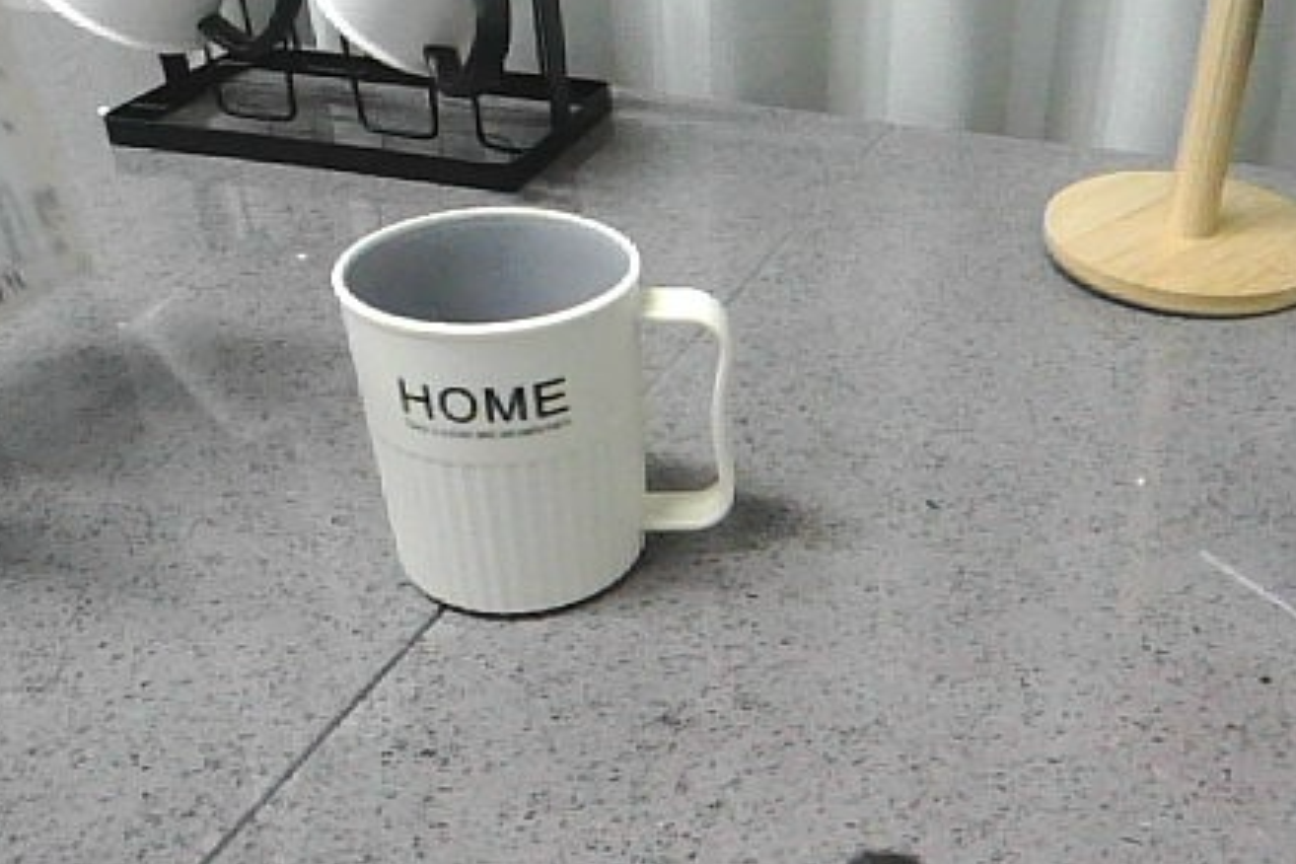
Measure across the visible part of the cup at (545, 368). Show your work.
True size ≈ 11.5 cm
Edges: (508, 209), (598, 589)
Apparent size = √((598 − 508)² + (589 − 209)²) = 391 px
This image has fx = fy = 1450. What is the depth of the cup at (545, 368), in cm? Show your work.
Distance = focal length × true size / apparent size = 1450 × 11.5 / 391 = 42.6 cm
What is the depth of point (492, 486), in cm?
40.1
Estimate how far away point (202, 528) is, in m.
0.465
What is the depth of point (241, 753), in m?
0.383
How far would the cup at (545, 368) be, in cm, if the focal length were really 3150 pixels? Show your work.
Distance = focal length × true size / apparent size = 3150 × 11.5 / 391 = 92.6 cm
